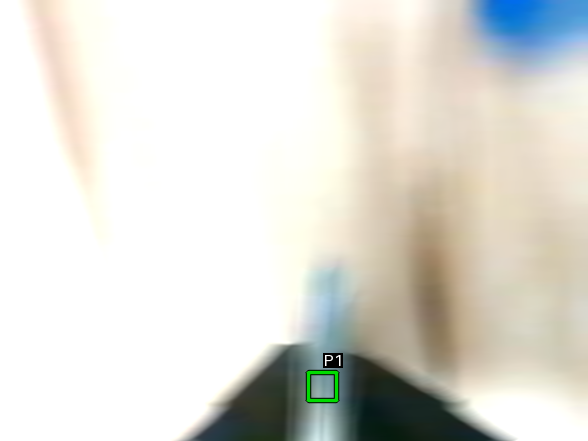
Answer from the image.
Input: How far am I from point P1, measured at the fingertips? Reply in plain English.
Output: 0.3 cm, roughly.
